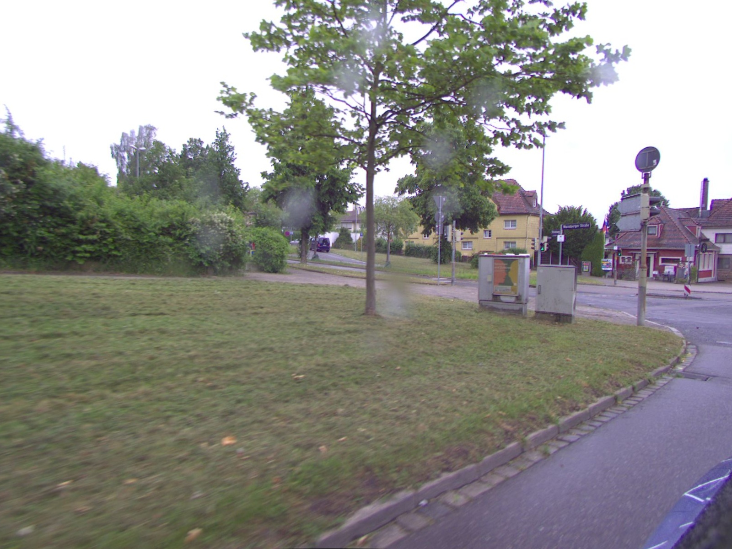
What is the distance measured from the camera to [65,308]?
20.7ft

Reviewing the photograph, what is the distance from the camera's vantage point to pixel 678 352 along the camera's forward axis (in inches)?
324

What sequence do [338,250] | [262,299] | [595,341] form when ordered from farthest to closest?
[338,250]
[262,299]
[595,341]

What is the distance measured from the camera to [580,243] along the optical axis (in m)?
47.1

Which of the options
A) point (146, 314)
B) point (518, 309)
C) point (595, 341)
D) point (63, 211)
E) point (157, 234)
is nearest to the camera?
point (146, 314)

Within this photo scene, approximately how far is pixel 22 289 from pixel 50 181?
6298 mm

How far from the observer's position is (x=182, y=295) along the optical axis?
9020mm

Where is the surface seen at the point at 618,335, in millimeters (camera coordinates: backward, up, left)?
(-9284, -1146, -4915)

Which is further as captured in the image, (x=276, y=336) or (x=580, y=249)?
(x=580, y=249)

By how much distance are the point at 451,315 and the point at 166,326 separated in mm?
5901

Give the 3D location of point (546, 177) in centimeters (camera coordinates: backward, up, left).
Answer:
(-3236, 647, -1241)

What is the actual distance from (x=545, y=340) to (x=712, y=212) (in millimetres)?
60910

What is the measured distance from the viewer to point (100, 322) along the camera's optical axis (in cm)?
587

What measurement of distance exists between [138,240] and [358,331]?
34.6 feet

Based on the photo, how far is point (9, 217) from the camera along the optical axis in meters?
11.7

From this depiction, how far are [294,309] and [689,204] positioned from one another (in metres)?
63.7

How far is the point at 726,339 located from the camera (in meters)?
10.9

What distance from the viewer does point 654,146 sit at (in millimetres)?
11323

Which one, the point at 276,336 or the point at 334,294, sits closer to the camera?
the point at 276,336

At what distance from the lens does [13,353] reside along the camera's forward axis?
4269 millimetres

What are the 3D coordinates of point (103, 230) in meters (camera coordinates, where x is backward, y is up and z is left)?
(-13.48, 1.31, 8.12)

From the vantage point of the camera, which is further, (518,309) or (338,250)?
(338,250)

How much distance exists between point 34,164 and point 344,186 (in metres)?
17.5
